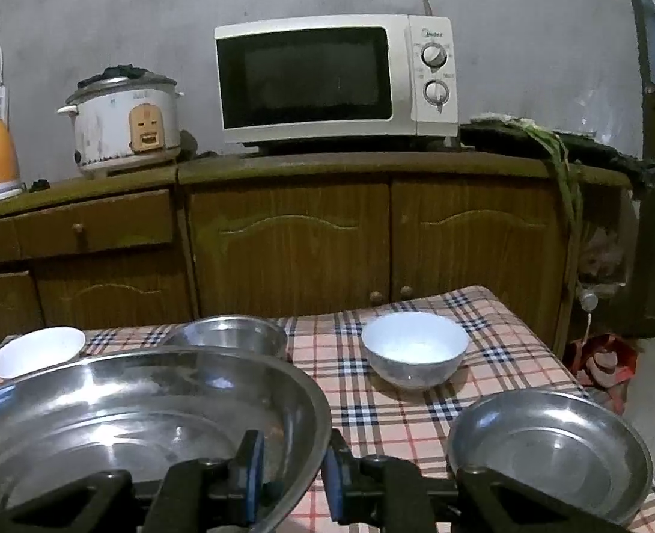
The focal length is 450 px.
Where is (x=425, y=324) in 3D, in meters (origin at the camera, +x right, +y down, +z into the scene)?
(0.128, 0.073, 0.570)

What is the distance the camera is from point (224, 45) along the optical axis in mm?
792

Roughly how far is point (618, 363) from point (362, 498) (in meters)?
1.288

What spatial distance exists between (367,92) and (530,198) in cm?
36.8

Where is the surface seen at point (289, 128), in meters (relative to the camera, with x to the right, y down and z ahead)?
(-0.069, -0.270, 0.846)

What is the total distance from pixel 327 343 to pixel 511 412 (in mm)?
285

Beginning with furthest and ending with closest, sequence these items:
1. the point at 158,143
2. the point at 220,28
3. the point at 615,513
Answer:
the point at 158,143 → the point at 220,28 → the point at 615,513

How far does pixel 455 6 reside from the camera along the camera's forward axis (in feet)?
3.720

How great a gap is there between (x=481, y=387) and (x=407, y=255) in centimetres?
35.8

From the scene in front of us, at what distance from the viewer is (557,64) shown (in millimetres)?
1170

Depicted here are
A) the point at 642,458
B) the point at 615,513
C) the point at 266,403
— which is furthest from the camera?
the point at 642,458

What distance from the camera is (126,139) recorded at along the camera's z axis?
0.917 metres

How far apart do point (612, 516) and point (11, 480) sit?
16.71 inches

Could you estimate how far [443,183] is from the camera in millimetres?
797

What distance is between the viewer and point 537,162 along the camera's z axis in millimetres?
771

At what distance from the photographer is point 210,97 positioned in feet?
3.975

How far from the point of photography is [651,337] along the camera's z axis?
1502mm

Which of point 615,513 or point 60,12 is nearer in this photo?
point 615,513

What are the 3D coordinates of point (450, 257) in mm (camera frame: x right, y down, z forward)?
(235, -22, 833)

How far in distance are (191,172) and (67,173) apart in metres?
0.760

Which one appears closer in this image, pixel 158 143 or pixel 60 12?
pixel 158 143

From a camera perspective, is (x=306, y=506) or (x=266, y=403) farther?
(x=306, y=506)

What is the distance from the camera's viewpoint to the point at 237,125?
84.2 cm
